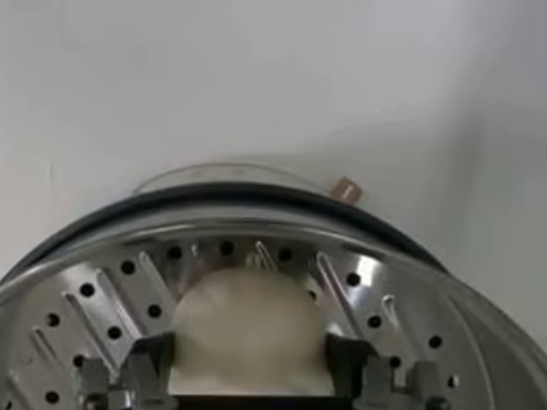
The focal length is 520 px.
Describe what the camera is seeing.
A gripper is at a pale, rounded object over a round, shiny metal tray with holes and raised ridges, set on a white surface.
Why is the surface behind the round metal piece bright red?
That surface isn't red; it is white or light grey.
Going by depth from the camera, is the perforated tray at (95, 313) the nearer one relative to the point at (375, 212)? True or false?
true
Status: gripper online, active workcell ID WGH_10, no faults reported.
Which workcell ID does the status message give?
WGH_10
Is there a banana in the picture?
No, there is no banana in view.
